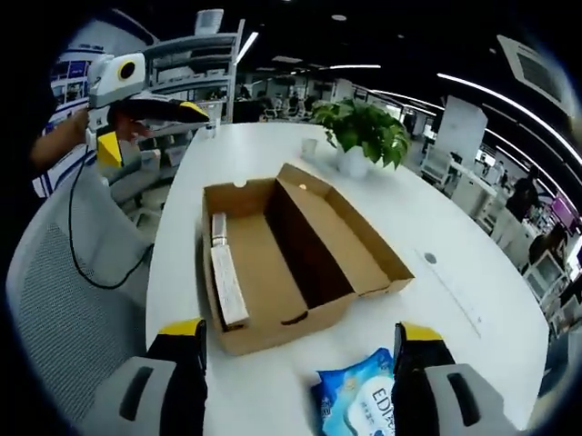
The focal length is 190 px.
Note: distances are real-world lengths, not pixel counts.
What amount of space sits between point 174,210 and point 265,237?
0.844ft

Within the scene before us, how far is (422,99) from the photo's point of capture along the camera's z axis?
3.693m

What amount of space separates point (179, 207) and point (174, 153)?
2163 millimetres

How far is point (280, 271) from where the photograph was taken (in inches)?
12.56

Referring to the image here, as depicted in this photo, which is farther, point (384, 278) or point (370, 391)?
point (384, 278)

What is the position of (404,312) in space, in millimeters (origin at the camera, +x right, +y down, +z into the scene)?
(184, 139, 281)

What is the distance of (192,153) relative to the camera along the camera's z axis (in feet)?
2.422

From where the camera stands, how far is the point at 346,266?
0.239 m

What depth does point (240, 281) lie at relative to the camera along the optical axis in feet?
0.955

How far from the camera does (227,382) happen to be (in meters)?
0.172

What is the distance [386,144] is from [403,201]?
211 millimetres

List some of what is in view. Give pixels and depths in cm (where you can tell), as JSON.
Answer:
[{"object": "white tabletop", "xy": [473, 300]}, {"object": "blue soft pack", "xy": [359, 400]}, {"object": "shoe box", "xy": [291, 263], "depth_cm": 33.2}]

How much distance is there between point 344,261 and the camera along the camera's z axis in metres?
0.251

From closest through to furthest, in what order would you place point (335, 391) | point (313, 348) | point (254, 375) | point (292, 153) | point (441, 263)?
point (335, 391), point (254, 375), point (313, 348), point (441, 263), point (292, 153)

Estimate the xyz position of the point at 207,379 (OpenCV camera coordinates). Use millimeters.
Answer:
(-114, 182, 168)

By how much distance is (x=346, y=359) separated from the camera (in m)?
0.217

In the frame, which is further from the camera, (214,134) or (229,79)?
(229,79)

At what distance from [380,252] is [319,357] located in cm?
22.2
